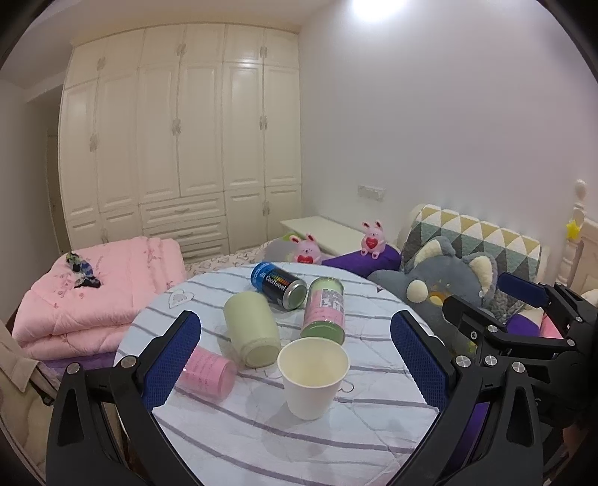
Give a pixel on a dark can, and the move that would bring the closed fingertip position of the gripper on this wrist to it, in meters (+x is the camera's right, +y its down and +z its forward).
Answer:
(279, 286), offset (-0.028, 0.041, 0.293)

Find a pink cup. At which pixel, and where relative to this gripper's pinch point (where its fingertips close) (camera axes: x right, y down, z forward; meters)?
[206, 374], offset (-0.103, 0.117, 0.097)

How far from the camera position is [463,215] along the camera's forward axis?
0.871 m

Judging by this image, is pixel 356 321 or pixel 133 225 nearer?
pixel 356 321

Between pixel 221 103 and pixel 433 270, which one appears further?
pixel 221 103

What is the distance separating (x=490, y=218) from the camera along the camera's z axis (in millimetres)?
783

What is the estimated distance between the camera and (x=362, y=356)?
311mm

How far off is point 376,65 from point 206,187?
1675mm

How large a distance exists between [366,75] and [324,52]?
24.81 inches

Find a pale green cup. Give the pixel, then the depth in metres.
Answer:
(252, 329), 0.298 metres

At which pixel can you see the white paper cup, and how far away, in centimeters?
(313, 378), 25.0 centimeters

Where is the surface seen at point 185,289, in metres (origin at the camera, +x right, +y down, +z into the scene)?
(-0.253, 0.102, 0.489)

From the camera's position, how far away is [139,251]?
1.139 meters

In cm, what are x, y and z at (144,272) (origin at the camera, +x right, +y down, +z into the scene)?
(-71.8, 12.7, 93.2)

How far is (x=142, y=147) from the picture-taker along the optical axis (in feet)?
4.890

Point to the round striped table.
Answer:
[262, 445]

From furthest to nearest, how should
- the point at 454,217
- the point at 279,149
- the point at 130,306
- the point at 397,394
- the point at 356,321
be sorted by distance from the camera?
the point at 279,149
the point at 454,217
the point at 130,306
the point at 356,321
the point at 397,394

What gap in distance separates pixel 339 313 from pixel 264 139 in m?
2.004

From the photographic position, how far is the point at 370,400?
9.17 inches

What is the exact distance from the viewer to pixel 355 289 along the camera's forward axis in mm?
490

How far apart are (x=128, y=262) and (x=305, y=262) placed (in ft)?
3.050

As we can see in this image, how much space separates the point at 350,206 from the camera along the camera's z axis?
1.712m

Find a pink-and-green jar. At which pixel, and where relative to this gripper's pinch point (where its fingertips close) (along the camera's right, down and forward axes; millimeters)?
[324,310], offset (45, 60, 196)
